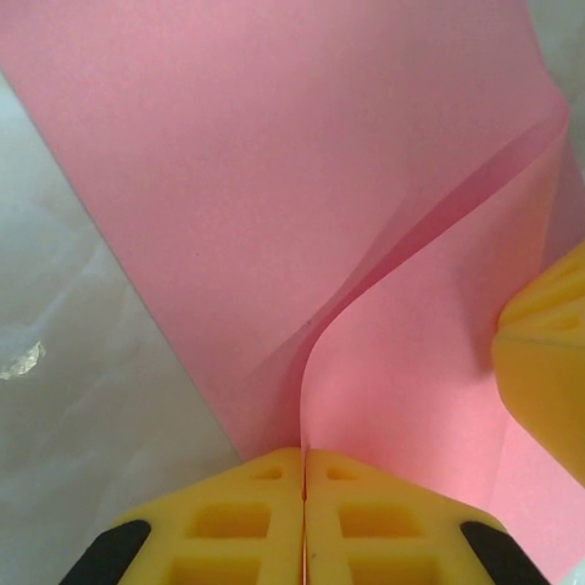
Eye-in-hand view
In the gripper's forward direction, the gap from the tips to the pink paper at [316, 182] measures 0.02 metres.
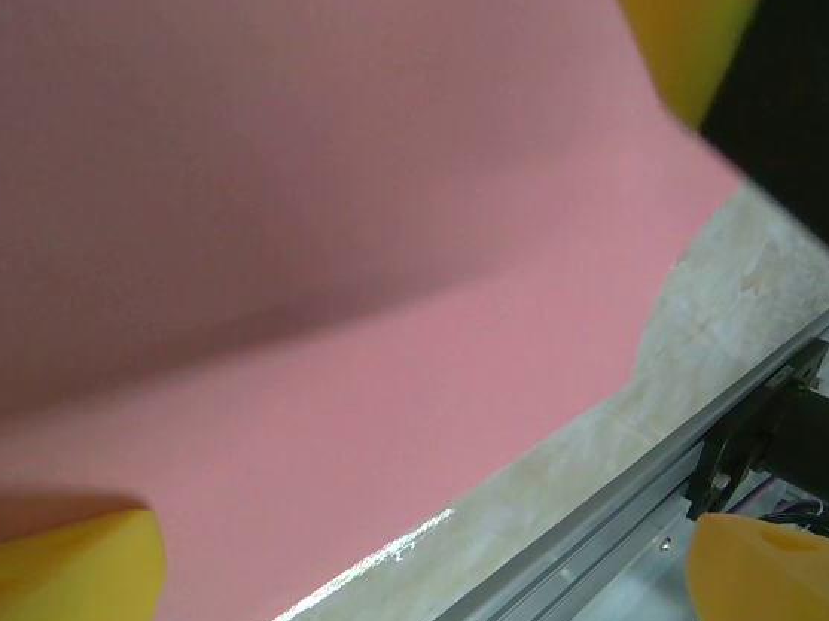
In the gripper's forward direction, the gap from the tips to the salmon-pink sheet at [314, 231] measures 0.02 metres.
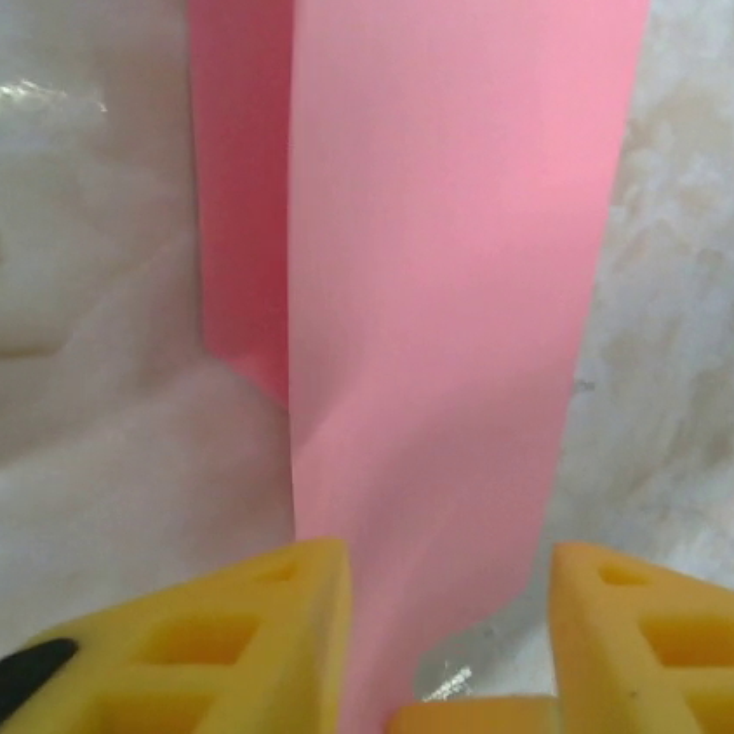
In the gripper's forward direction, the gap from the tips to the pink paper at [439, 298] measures 0.06 metres.
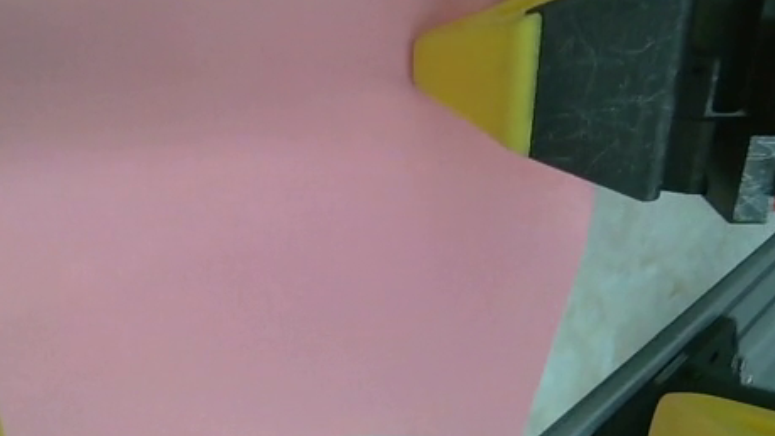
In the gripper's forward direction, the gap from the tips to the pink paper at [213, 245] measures 0.11 metres.
